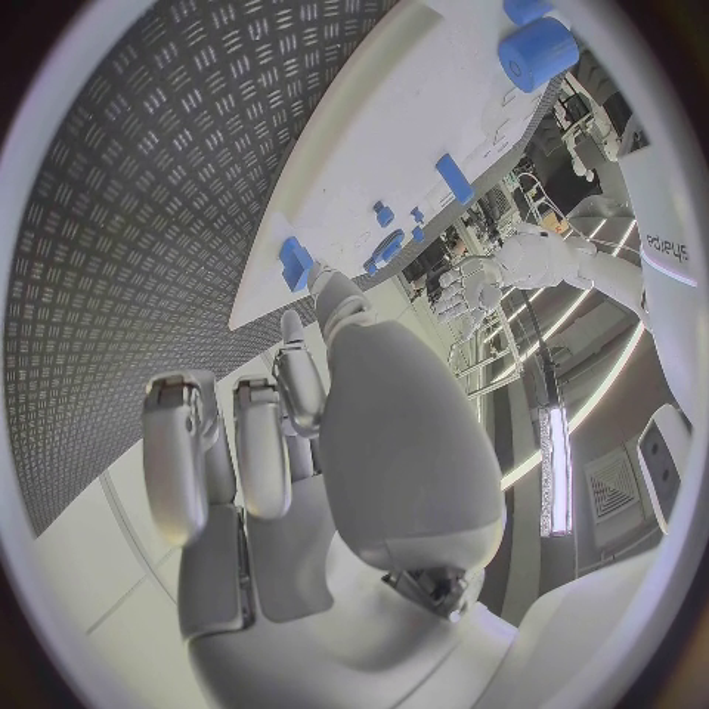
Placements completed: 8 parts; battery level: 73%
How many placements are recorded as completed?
8 parts
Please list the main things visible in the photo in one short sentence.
A robotic hand, a white table with several blue objects, another robotic arm and hand, and strip lights are visible.
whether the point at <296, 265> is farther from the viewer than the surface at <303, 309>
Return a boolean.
false
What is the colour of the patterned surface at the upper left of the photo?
Dark grey
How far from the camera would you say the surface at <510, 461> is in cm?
approx. 212.7 cm
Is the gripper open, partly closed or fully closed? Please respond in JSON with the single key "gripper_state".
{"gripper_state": "partly closed"}
